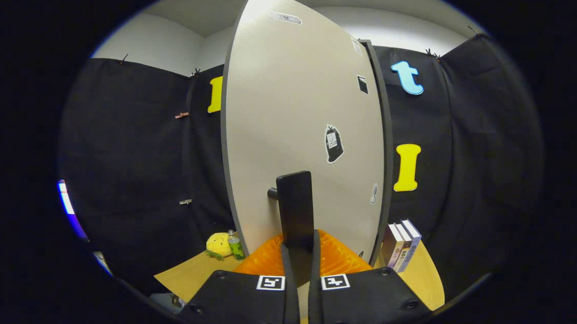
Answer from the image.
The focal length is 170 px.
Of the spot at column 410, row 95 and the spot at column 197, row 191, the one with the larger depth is the spot at column 197, row 191.
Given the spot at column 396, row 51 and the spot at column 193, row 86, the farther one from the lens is the spot at column 193, row 86.
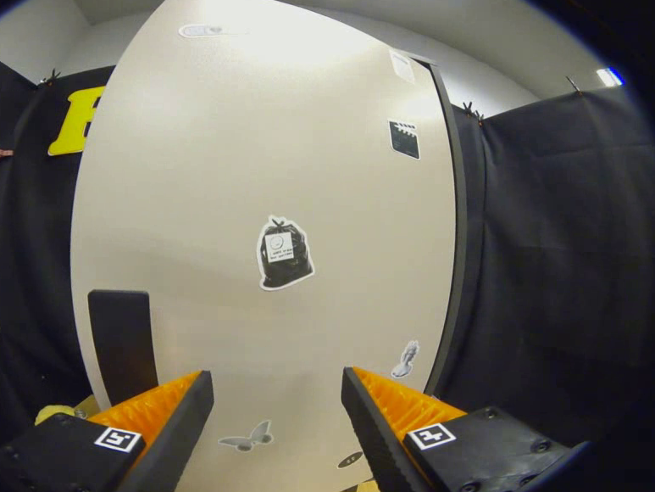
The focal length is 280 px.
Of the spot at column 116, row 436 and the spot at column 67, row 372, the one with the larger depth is the spot at column 67, row 372.
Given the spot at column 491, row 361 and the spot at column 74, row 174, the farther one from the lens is the spot at column 491, row 361.
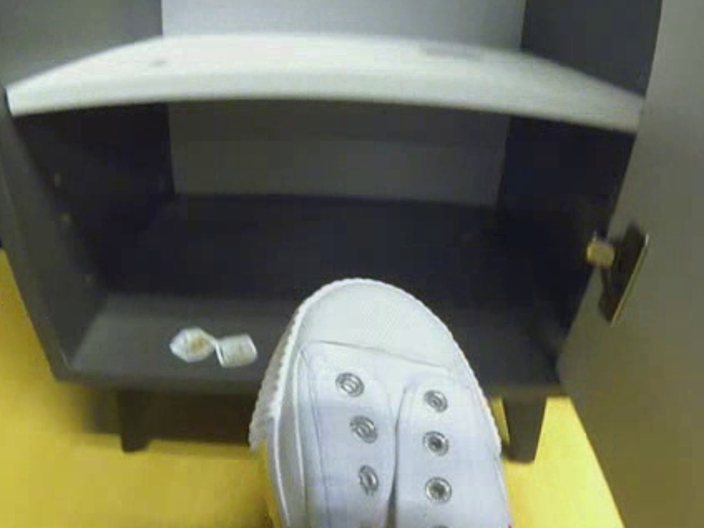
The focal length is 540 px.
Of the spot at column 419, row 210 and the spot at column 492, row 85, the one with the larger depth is the spot at column 419, row 210.
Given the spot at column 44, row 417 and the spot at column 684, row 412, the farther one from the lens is the spot at column 44, row 417.
